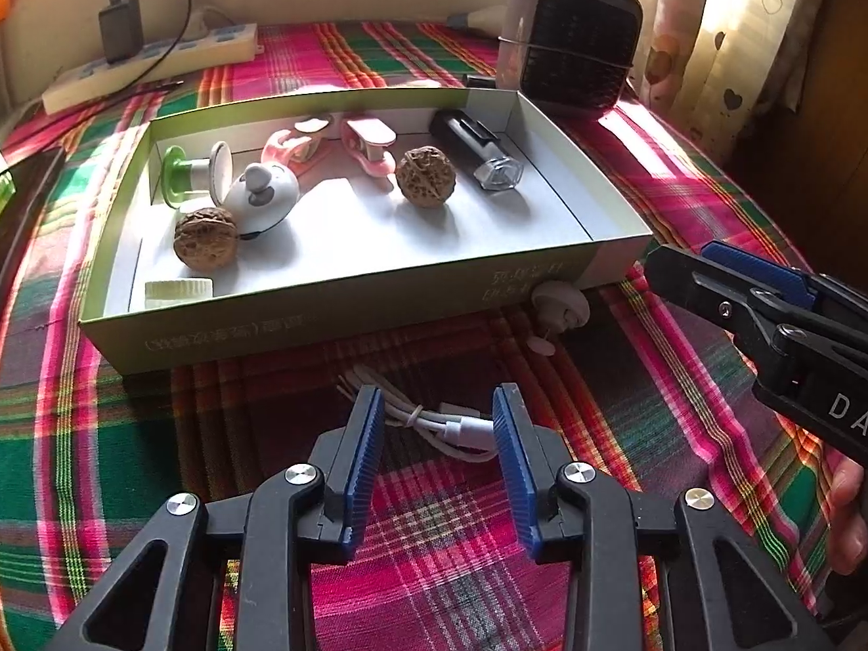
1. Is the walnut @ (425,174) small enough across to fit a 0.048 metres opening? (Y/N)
Y
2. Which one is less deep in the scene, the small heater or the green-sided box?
The green-sided box is in front.
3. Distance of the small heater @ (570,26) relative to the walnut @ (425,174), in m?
Best guess: 0.192 metres.
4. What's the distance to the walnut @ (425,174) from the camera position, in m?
Looks like 0.190 metres.
